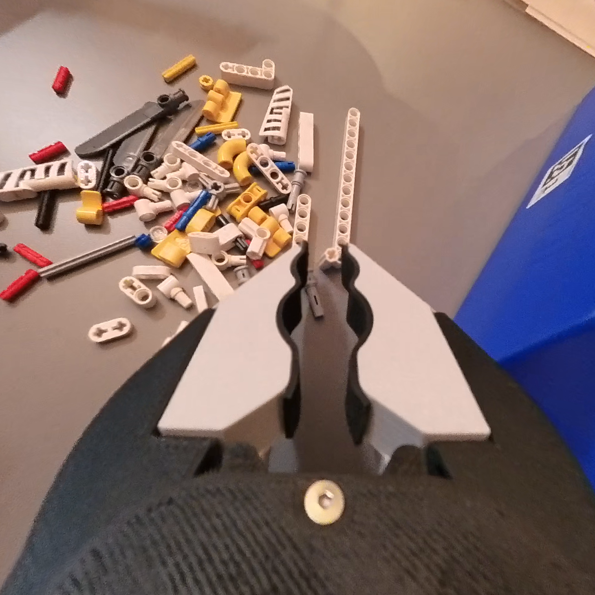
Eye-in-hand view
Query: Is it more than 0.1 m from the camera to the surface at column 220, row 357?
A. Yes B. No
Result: B.
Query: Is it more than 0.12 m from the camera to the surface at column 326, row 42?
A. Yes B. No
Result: A.
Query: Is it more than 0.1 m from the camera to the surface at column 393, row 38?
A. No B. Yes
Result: B.
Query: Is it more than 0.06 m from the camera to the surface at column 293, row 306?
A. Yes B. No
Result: A.
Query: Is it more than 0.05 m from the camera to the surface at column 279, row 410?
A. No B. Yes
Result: B.
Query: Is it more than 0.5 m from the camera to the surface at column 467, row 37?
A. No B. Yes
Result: A.
